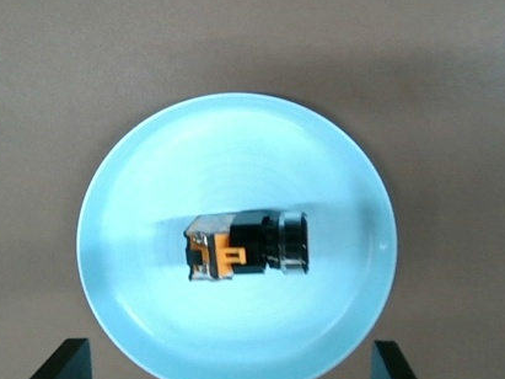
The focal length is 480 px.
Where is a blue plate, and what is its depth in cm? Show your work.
Location: (250, 335)
Opposite edges: (78, 245), (396, 245)
Size in the image = 396 - 78 = 318 px
Physical size ~ 18.5 cm
Distance = focal length * physical size / size in the image = 480 * 18.5 / 318 = 27.9 cm
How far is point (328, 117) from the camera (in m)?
0.28
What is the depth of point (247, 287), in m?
0.29
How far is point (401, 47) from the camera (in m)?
0.27
